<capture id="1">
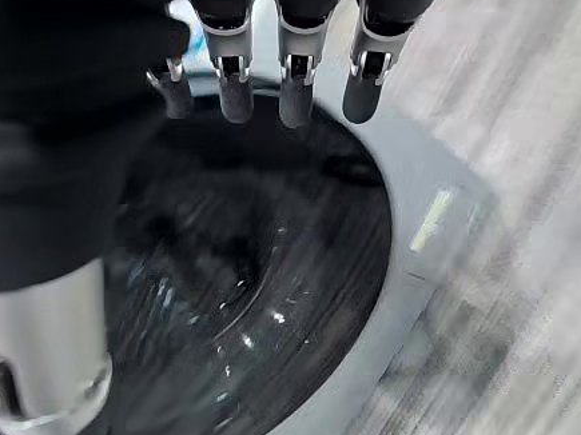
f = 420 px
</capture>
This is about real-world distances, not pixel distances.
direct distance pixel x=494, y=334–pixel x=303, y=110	57.8 cm.
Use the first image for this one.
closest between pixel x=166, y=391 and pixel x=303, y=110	Pixel x=303, y=110.
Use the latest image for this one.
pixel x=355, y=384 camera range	64.1 cm.
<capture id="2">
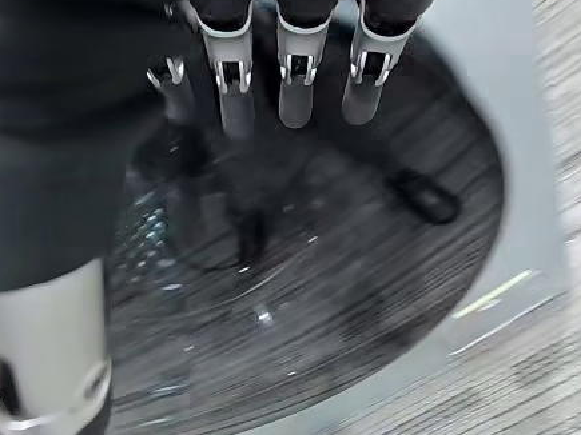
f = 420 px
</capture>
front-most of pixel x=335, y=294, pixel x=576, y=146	Pixel x=335, y=294.
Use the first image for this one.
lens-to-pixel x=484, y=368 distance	63.9 cm.
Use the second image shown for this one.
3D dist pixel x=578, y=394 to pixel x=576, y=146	34.9 cm.
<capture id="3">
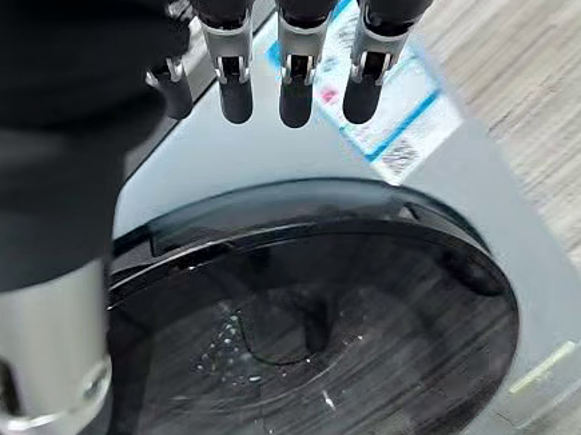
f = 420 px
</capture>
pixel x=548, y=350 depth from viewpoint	50.8 cm.
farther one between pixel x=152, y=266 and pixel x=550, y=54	Pixel x=550, y=54.
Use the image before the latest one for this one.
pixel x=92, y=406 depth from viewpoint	8.5 cm.
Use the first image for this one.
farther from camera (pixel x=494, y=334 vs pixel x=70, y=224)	Pixel x=494, y=334.
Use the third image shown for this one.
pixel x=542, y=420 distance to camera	61.4 cm.
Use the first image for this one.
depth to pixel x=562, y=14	67.5 cm.
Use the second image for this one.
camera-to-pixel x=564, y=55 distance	71.6 cm.
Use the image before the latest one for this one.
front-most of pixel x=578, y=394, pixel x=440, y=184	Pixel x=440, y=184.
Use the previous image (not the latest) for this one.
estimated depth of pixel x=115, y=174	7.1 cm.
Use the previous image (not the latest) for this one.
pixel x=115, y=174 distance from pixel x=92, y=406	4.9 cm.
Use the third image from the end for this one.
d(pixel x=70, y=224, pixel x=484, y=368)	69.4 cm.
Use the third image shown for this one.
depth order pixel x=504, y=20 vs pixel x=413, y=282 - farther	Pixel x=504, y=20.
